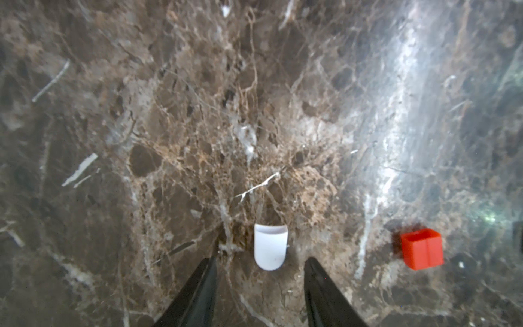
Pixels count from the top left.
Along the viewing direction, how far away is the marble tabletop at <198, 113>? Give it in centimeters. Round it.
Roughly 9 centimeters.

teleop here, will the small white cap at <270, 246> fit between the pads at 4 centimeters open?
yes

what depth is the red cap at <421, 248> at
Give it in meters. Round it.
I'd estimate 0.09 meters.

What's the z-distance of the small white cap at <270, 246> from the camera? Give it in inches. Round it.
The camera is 4 inches from the small white cap at <270, 246>.

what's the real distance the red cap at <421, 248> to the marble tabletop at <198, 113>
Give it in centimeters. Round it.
Looks like 13 centimeters.

